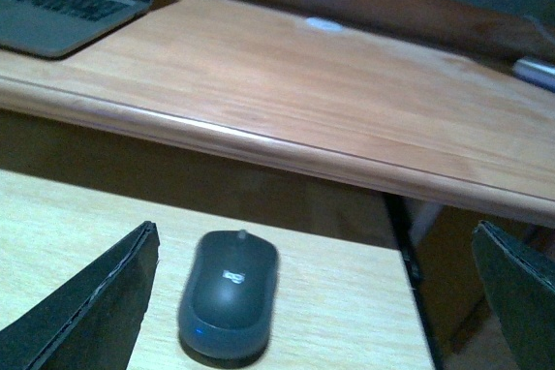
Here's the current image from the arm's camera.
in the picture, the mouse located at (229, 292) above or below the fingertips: below
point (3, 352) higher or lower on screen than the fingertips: lower
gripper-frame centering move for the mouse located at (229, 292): left by 4 centimetres and down by 11 centimetres
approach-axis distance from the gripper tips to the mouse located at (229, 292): 7 centimetres
